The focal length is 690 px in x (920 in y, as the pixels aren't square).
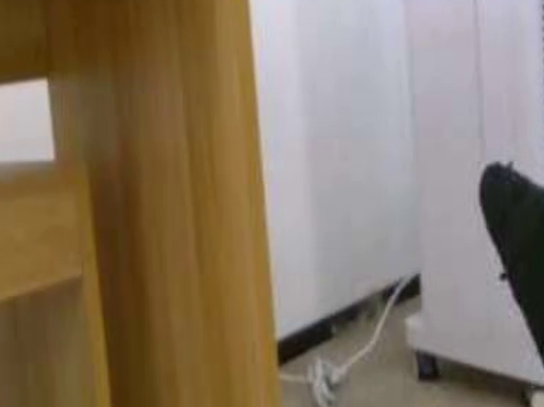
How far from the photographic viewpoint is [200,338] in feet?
2.389

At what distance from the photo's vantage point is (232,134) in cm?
64.8

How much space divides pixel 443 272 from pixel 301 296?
406 millimetres

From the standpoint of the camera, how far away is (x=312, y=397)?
150.0cm

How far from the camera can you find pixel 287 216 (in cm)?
168.3

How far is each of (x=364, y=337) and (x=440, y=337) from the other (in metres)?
0.342

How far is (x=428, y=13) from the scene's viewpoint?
1.338 m

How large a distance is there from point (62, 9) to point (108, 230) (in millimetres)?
221

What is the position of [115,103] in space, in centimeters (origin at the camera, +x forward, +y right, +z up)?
(77.8, -18.3, 8.8)

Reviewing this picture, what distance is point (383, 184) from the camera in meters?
1.929

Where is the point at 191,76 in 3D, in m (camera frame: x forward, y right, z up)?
(0.673, -0.081, 0.094)

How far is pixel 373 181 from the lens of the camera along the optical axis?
190.0 centimetres

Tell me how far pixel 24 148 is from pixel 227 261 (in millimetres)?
650

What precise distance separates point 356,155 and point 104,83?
1134 millimetres

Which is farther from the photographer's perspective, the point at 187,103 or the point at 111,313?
the point at 111,313

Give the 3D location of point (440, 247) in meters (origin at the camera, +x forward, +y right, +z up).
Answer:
(1.420, 0.322, -0.066)

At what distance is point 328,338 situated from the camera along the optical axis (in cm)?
179.8

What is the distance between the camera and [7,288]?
2.141ft
